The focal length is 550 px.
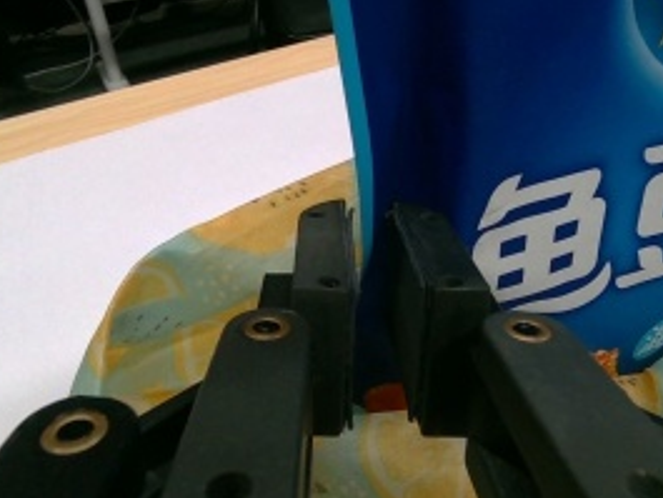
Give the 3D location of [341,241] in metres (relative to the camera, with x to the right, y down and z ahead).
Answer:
(0.002, -0.001, 0.094)

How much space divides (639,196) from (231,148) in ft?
0.973

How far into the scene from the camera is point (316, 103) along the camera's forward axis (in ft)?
1.389

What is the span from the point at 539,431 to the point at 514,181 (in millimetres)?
62

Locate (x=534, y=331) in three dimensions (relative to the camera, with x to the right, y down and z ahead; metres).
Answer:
(0.028, 0.011, 0.075)

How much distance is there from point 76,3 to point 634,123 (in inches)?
77.93

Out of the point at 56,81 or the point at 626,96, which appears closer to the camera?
the point at 626,96

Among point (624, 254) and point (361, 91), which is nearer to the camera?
point (361, 91)

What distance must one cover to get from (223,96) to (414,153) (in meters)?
0.393

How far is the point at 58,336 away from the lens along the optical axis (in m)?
0.269

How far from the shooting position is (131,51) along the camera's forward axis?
1.805 metres

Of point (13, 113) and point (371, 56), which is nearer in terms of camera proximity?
point (371, 56)

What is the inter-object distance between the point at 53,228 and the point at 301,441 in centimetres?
31.4

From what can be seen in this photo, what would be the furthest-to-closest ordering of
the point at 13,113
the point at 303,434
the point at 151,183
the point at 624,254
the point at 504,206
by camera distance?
the point at 13,113 > the point at 151,183 > the point at 624,254 > the point at 504,206 > the point at 303,434

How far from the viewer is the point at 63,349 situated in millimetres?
263

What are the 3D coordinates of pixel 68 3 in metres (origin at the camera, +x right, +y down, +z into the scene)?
(-0.832, -0.777, 1.708)

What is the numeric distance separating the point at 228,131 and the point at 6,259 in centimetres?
16.9

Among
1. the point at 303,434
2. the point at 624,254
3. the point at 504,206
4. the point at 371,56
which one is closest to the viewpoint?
the point at 303,434

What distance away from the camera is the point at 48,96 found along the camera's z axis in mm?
1624

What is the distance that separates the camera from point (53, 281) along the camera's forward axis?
11.56 inches

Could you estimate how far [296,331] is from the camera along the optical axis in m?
0.073

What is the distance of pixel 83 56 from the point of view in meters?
1.776

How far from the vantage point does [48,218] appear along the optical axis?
0.329 metres
